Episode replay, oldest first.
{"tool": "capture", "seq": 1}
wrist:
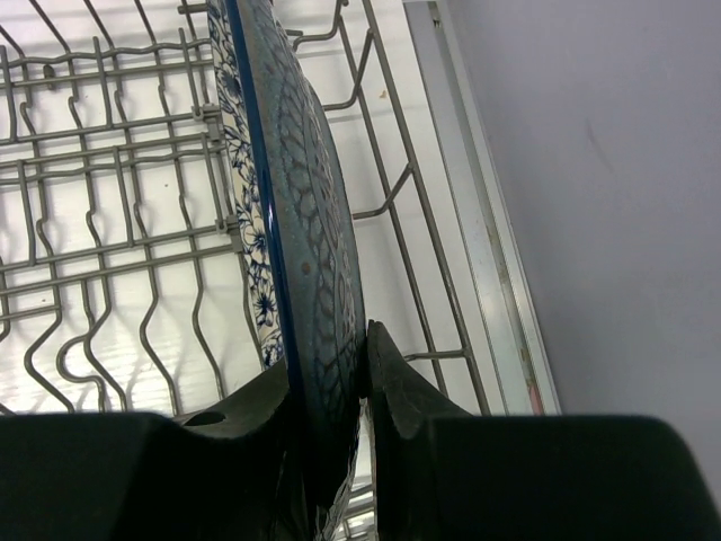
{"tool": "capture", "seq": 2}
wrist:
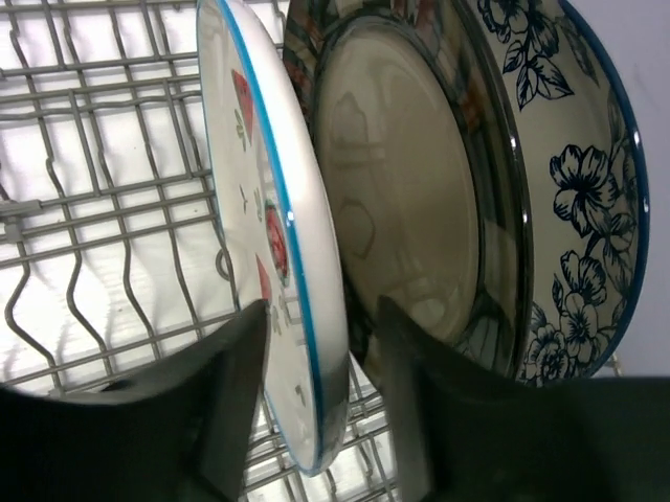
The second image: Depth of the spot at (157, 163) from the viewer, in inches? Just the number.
11.1

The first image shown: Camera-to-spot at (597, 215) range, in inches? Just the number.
11.0

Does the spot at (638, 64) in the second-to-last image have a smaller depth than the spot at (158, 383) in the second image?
no

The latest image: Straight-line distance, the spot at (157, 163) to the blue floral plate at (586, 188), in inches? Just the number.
10.0

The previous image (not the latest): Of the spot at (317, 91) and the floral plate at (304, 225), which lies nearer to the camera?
floral plate at (304, 225)

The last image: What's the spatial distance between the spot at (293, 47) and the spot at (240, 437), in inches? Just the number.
8.2

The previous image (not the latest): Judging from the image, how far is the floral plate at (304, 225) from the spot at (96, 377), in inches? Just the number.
9.6

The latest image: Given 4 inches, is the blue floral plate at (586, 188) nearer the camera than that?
no

